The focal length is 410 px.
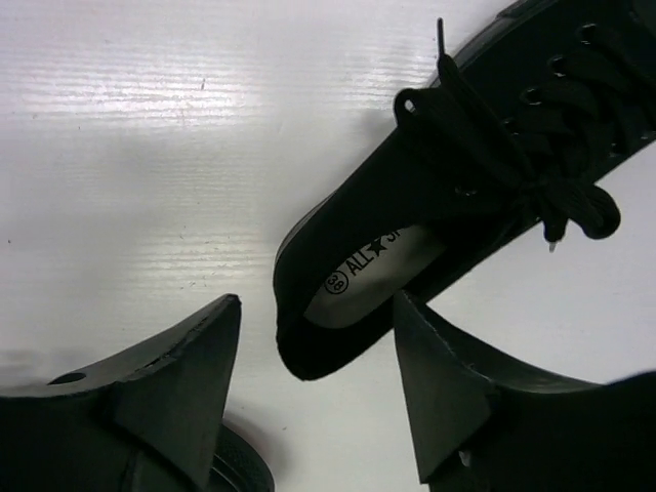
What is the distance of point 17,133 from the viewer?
0.20 m

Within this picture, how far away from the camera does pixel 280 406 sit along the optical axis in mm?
258

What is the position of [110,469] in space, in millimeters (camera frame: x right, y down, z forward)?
(-35, 35, 64)

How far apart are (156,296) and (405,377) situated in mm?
165

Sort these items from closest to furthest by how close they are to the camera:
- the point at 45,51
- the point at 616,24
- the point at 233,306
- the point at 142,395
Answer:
the point at 142,395
the point at 233,306
the point at 616,24
the point at 45,51

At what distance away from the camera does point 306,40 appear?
0.20m

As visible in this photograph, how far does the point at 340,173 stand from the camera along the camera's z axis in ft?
0.71

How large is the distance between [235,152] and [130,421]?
0.17 meters

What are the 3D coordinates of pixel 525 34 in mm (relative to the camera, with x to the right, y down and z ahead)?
(83, -91, 171)

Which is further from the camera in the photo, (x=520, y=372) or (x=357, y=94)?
(x=357, y=94)

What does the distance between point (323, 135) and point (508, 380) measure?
16.9 centimetres

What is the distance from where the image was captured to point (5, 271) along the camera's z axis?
0.23 meters

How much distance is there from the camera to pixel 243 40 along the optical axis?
0.645ft

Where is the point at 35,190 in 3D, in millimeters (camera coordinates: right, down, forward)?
(-157, -31, 213)

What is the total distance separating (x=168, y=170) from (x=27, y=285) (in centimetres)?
10.8

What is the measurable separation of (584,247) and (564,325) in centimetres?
5.0

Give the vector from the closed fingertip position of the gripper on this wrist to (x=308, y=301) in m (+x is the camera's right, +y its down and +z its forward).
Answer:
(-0.004, 0.004, 0.026)

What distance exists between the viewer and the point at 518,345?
0.25 m

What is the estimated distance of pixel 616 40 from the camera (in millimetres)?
160

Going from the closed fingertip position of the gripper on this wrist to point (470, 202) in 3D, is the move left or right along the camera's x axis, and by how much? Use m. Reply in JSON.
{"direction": "right", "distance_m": 0.060}

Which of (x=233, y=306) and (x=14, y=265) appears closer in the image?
(x=233, y=306)

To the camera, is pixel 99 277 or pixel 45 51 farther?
pixel 99 277

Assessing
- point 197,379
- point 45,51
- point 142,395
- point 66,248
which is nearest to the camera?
point 142,395

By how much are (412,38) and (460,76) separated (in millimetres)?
59

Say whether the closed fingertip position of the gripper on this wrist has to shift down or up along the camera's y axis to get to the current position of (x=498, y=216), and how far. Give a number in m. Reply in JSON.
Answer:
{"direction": "up", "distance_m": 0.032}

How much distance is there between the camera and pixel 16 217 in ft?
0.71

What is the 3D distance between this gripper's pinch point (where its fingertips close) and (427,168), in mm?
70
